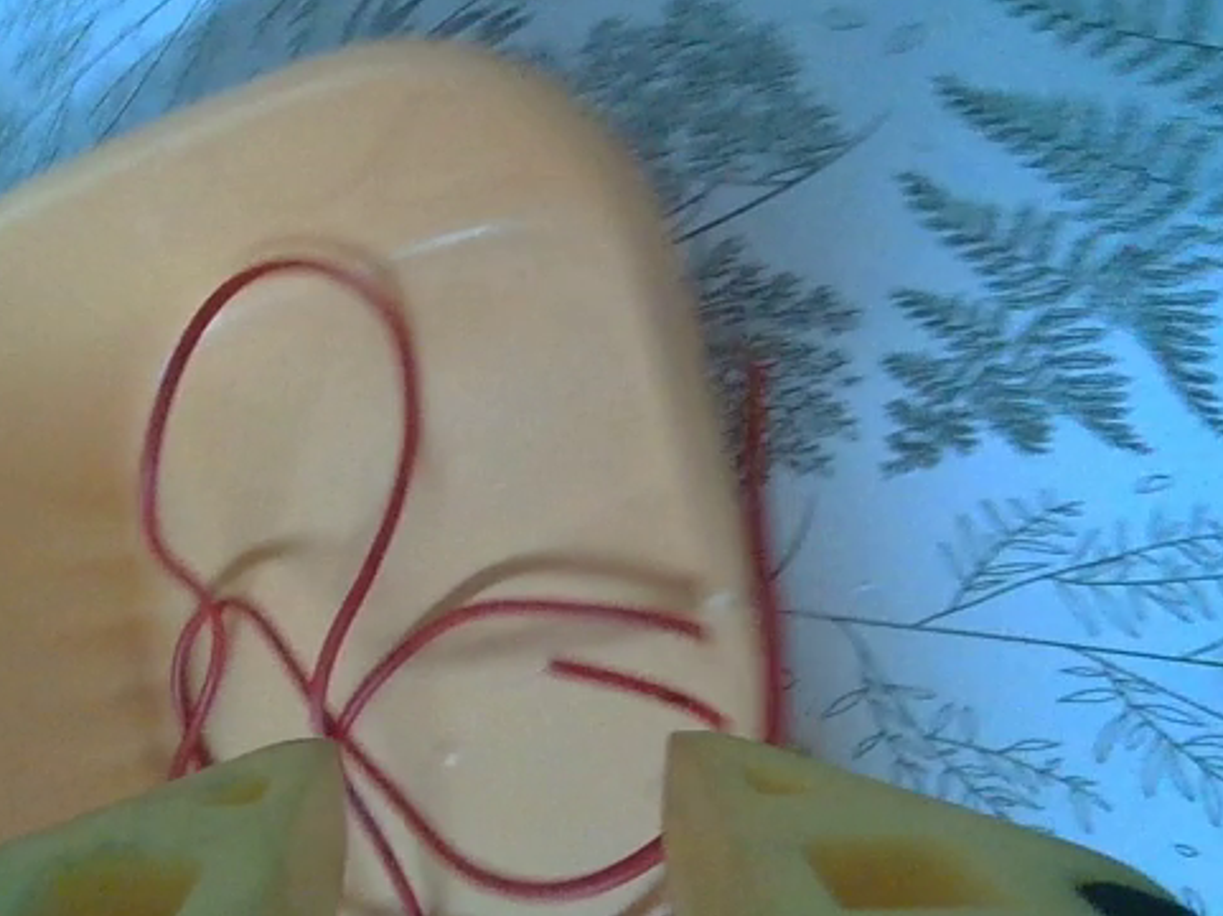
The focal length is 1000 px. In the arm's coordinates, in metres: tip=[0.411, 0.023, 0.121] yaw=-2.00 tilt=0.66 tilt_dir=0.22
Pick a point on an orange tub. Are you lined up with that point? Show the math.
Orange tub: pixel (29, 382)
Spot straight below the gripper: (733, 630)
Offset right in the image ≈ -0.135 m
Offset up in the image ≈ 0.050 m
Image right, in the arm's axes = (cos(yaw), sin(yaw)) = (cos(-2.00), sin(-2.00)) = (-0.416, -0.909)
Image up, in the arm's axes = (-sin(yaw), cos(yaw)) = (0.909, -0.416)
Move = offset right × image right + offset up × image up = -0.135 × (-0.416, -0.909) + 0.050 × (0.909, -0.416) = (0.102, 0.102) m
Target = tip + move = (0.411, 0.023) + (0.102, 0.102) = (0.513, 0.125) m
Length of the move = √(0.102² + 0.102²) = 0.144 m
Lined up (within 0.02 m)? 0.144 ≥ 0.02, so no
